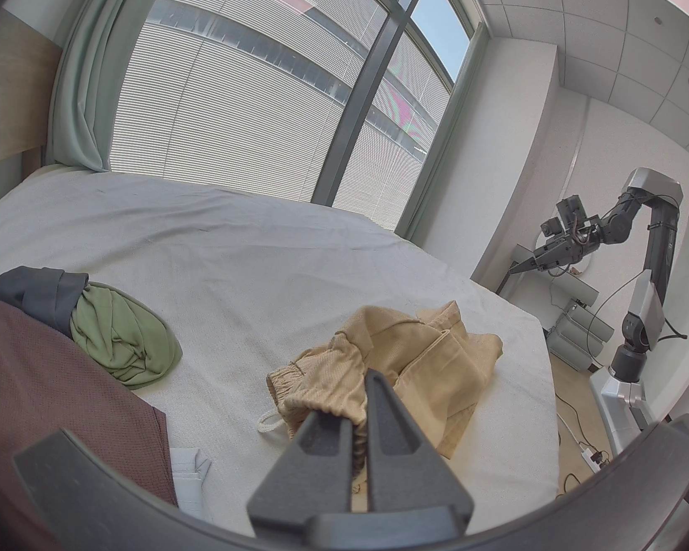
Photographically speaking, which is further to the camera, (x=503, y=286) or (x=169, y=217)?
(x=503, y=286)

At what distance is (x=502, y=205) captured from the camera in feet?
5.252

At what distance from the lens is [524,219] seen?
194.1 centimetres

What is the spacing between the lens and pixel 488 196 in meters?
1.669

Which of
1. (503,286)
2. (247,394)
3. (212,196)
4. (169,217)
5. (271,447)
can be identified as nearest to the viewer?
(271,447)

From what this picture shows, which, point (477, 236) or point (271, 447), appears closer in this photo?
point (271, 447)

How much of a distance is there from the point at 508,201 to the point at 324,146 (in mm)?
1650

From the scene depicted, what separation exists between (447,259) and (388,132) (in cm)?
129.7

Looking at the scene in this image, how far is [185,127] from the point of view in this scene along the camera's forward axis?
74.8 centimetres

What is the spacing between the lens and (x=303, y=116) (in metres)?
1.121

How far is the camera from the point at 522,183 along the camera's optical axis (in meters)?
1.609

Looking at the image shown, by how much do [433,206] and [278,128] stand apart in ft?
5.327

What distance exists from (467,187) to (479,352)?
1996 mm

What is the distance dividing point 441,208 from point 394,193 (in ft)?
1.734

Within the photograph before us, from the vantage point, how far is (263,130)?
1024 mm

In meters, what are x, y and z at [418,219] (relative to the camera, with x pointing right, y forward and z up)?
(0.748, 2.058, 0.567)

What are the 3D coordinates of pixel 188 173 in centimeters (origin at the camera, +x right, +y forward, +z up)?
(-79.8, 88.1, 50.1)

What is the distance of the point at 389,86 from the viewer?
49.04 inches

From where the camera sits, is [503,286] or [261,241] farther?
[503,286]

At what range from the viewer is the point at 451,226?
193.8 cm

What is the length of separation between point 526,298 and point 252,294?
9.269 feet

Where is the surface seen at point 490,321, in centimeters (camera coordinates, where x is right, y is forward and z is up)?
(48.6, 62.7, -16.1)

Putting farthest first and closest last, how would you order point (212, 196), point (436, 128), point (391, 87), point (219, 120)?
point (436, 128) > point (391, 87) > point (219, 120) > point (212, 196)
